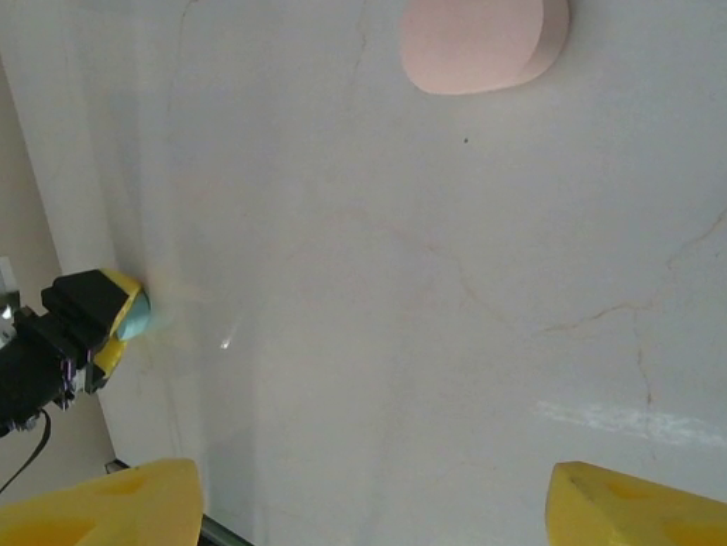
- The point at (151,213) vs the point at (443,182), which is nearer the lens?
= point at (443,182)
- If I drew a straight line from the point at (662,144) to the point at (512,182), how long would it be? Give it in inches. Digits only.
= 2.2
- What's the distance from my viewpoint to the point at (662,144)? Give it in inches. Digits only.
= 6.9
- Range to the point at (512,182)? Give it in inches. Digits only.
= 8.5
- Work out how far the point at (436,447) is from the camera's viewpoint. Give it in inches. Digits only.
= 11.1
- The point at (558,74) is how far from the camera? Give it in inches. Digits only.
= 7.6
